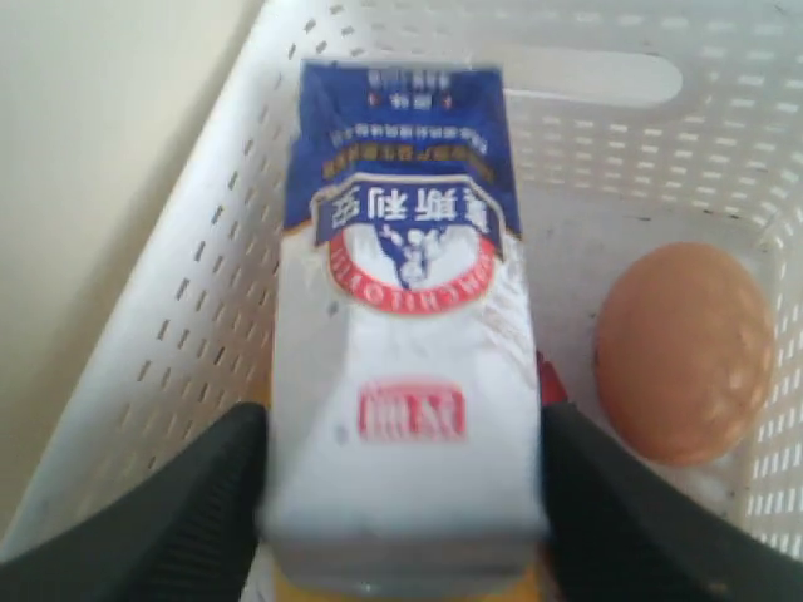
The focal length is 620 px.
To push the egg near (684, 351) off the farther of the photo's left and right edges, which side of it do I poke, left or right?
Right.
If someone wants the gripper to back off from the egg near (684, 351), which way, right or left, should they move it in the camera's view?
Left.
